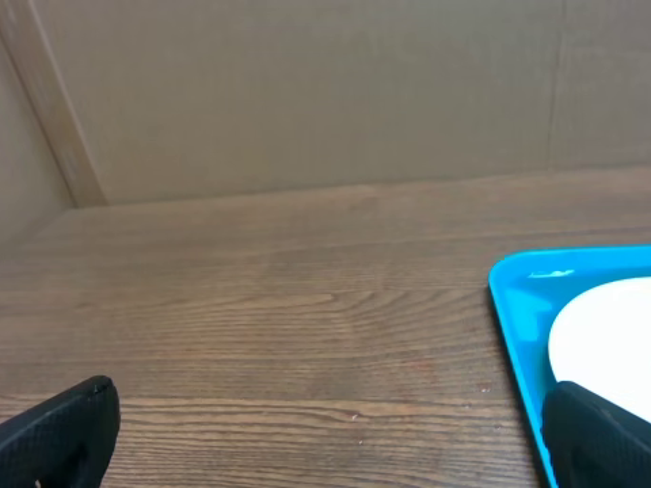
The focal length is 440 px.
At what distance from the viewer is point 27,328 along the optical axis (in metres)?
0.434

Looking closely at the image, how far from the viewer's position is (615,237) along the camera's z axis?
40.7 centimetres

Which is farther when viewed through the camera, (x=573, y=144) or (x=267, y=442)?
(x=573, y=144)

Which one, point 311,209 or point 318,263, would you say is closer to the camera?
point 318,263

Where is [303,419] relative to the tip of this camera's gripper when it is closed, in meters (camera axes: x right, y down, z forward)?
(-0.016, 0.082, 0.195)

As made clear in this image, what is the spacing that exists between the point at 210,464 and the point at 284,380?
0.246 feet

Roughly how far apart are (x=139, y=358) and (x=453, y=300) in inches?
10.58

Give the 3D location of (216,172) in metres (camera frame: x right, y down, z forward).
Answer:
(-0.158, -0.103, 0.642)

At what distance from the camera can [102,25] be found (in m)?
0.571

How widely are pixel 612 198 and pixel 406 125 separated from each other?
0.822 feet

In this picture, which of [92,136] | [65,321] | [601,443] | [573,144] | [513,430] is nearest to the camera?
[601,443]

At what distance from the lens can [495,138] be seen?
556 mm

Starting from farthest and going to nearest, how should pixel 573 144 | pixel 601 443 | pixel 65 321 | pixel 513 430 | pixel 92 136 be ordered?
pixel 92 136
pixel 573 144
pixel 65 321
pixel 513 430
pixel 601 443

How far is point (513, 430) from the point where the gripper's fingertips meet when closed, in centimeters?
21.2

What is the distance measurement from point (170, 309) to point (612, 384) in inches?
14.25

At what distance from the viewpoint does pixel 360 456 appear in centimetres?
26.2

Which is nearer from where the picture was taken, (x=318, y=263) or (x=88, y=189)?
(x=318, y=263)

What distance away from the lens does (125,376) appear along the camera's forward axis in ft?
1.164

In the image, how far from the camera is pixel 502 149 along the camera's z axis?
22.13 inches

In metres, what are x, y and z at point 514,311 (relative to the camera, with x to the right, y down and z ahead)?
(0.148, 0.052, 0.340)

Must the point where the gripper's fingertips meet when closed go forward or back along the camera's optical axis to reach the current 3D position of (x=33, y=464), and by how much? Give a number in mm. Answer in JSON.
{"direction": "back", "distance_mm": 26}

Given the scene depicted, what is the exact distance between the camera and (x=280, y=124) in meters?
0.590

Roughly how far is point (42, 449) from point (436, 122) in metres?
0.553

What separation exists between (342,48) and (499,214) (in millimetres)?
271

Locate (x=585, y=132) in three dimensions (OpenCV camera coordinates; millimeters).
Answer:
(321, -138, 536)

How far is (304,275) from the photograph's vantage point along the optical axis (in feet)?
1.434

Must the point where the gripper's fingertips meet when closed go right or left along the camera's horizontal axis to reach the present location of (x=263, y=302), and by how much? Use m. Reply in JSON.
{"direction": "left", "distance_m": 0.058}
